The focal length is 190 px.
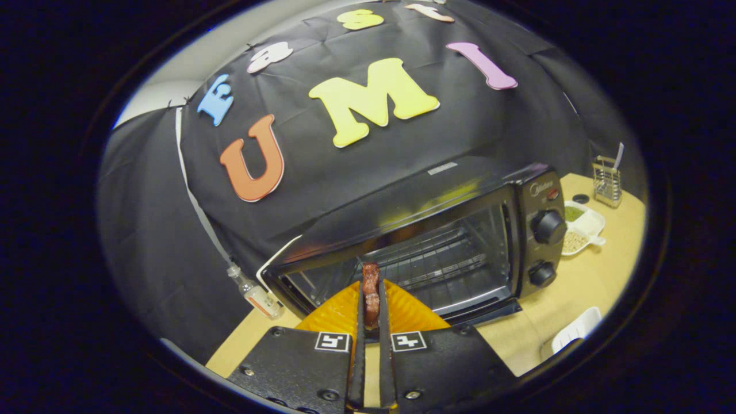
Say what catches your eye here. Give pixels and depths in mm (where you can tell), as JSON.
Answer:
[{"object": "white tray", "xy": [582, 229]}, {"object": "wire holder", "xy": [608, 182]}, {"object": "oven", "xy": [414, 241]}, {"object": "wire rack", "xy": [437, 261]}, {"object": "small bottle", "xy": [255, 293], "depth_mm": 339}, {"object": "orange plate", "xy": [339, 314], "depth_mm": 89}]

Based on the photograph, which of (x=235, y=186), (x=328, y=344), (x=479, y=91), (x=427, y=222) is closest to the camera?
(x=328, y=344)

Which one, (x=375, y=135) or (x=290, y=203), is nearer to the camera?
(x=375, y=135)

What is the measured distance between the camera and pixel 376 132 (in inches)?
19.80

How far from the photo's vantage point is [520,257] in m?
0.137

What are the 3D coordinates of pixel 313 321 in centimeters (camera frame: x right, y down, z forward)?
(-3.3, 7.0, 7.9)

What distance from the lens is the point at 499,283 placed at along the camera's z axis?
0.583 feet

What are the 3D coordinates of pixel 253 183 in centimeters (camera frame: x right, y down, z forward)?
(-43.7, -10.9, 57.0)

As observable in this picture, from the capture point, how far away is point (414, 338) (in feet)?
0.198

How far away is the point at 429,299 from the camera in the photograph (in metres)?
0.222

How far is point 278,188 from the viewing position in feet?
1.863

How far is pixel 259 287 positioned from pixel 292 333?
42.6 cm

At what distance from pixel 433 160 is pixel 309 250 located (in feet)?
1.475

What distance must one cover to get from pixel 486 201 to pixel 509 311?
177 millimetres

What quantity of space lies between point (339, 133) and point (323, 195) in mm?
228

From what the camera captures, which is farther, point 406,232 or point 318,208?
point 318,208

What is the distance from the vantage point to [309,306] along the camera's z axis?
0.644ft

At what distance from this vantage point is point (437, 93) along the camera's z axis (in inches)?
17.41
